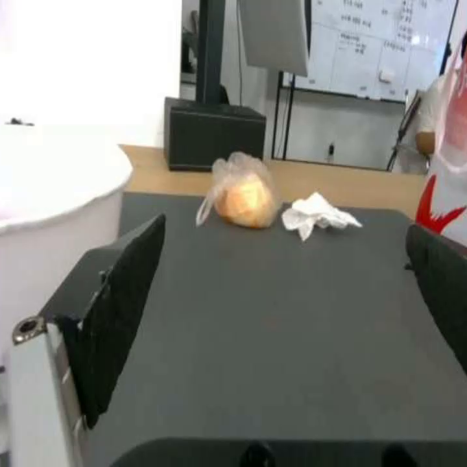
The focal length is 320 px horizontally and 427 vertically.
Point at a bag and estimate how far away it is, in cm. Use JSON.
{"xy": [242, 193], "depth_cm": 46.1}
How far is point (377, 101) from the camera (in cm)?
331.7
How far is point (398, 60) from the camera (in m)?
3.04
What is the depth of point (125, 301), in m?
0.10
